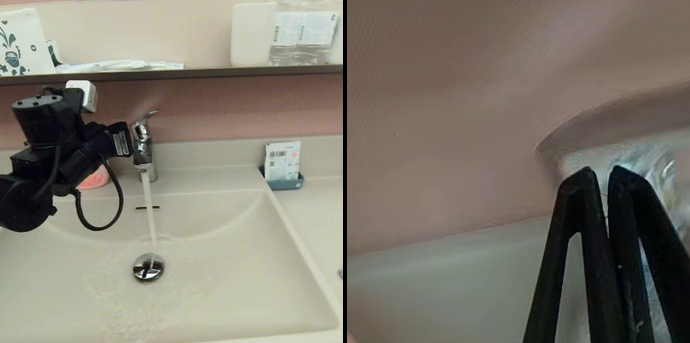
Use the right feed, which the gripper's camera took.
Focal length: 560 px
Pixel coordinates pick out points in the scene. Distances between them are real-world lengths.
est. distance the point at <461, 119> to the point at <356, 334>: 111 millimetres
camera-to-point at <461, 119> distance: 226 millimetres
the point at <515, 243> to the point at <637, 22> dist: 110 millimetres
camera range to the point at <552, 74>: 227 millimetres
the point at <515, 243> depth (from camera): 255 millimetres
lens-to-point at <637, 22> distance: 225 millimetres
